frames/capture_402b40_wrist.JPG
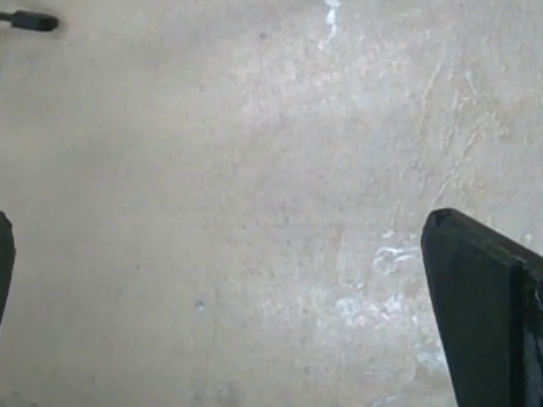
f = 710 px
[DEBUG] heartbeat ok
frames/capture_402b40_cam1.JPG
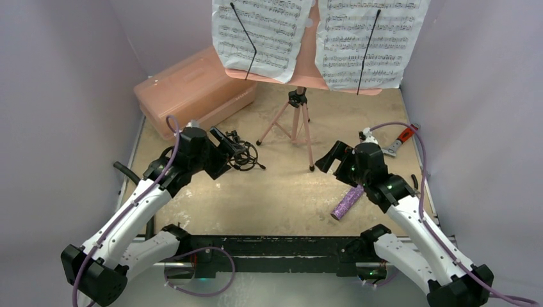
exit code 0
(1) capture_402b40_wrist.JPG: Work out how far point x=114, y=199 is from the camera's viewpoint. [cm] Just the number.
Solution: 37.3
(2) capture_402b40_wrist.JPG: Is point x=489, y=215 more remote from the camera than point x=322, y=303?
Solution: No
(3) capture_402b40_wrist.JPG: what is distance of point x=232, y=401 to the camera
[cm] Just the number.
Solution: 36.1
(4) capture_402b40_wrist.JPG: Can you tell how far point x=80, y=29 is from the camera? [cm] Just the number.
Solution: 36.0
